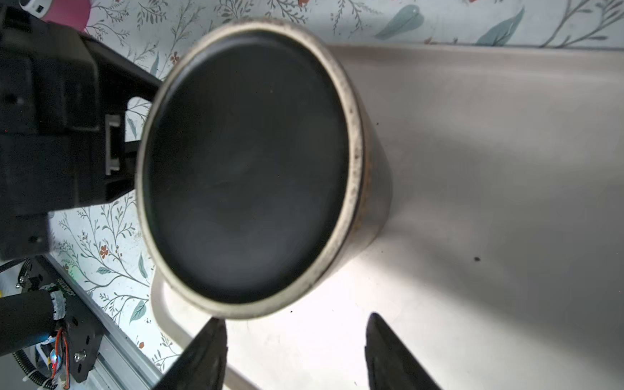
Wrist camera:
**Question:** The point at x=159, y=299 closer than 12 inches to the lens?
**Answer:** yes

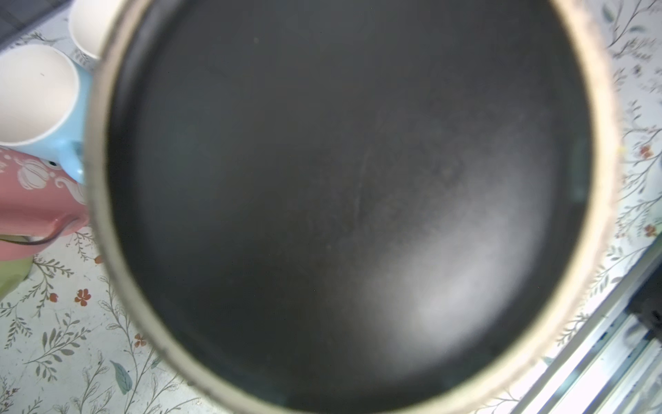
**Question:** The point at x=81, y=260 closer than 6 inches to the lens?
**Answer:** no

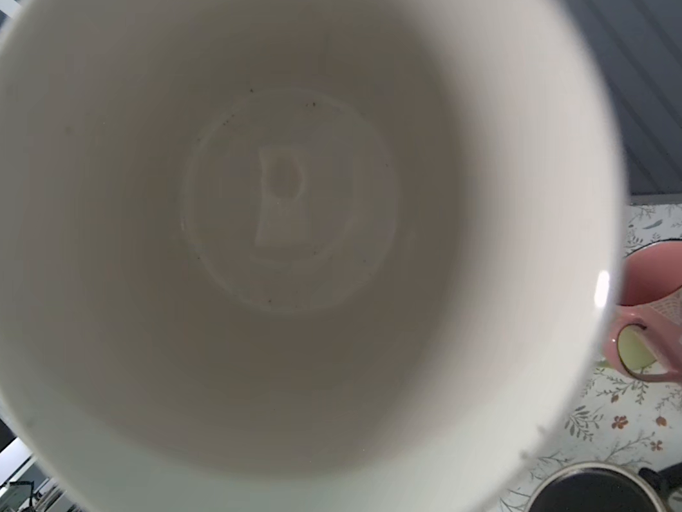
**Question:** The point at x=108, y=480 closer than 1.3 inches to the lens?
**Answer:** no

